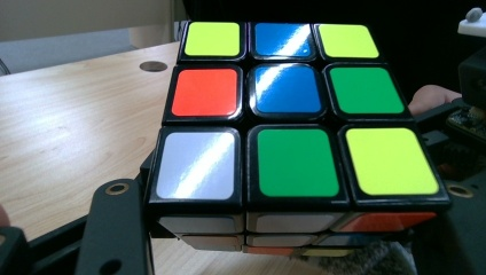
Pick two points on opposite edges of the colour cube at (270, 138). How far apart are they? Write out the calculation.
Real span: about 7.1 cm
Endpoints: (158, 136), (422, 141)
Apparent span = sqrt((422 - 158)^2 + (141 - 136)^2) = 264 px
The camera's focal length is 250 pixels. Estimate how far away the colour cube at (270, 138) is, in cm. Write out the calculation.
Depth = focal length * real span / apparent span = 250 * 7.1 / 264 = 6.7 cm
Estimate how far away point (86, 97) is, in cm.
34.6
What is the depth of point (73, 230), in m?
0.072
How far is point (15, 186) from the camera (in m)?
0.222
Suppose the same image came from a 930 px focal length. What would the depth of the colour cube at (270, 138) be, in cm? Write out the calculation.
Depth = focal length * real span / apparent span = 930 * 7.1 / 264 = 25.0 cm
